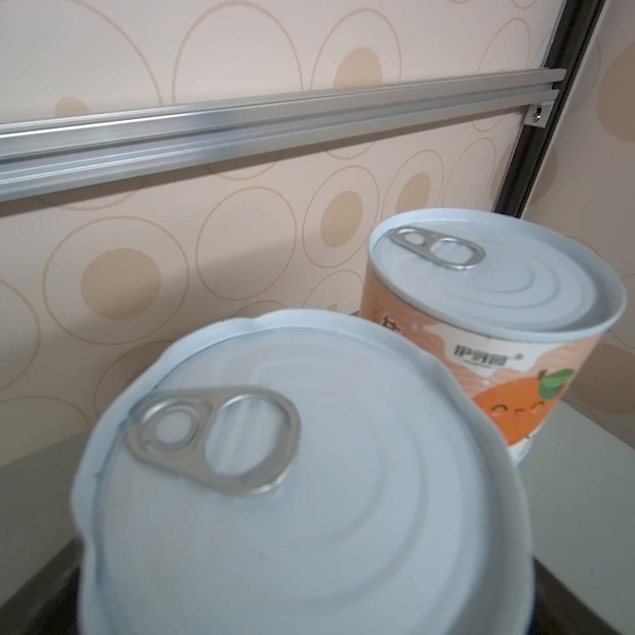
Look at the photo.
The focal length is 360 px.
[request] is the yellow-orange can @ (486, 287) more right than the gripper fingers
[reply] Yes.
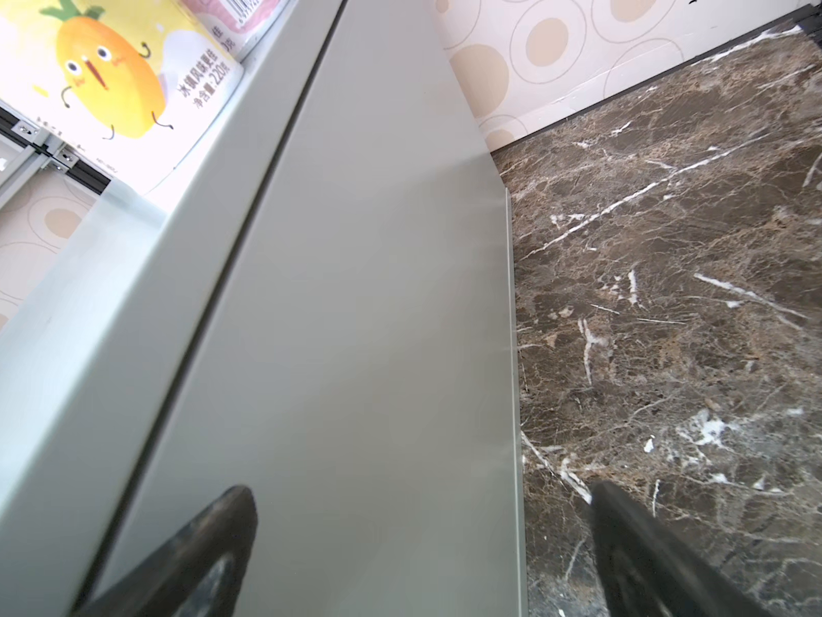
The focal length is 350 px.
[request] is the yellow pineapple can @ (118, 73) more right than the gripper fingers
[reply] No.
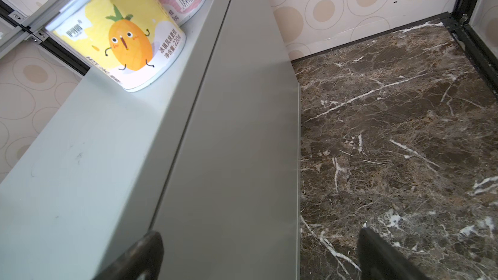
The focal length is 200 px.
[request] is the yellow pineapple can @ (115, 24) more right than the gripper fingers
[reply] No.
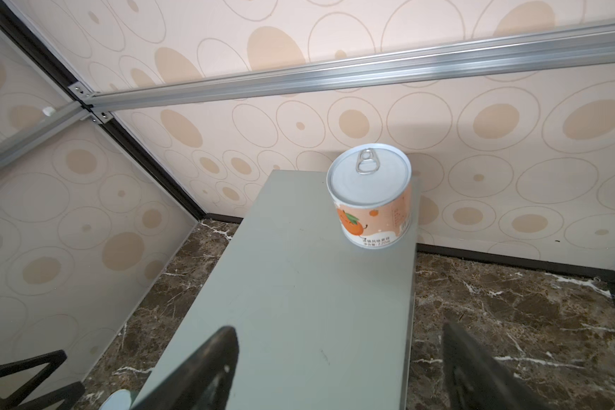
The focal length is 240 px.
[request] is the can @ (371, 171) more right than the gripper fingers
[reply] Yes.
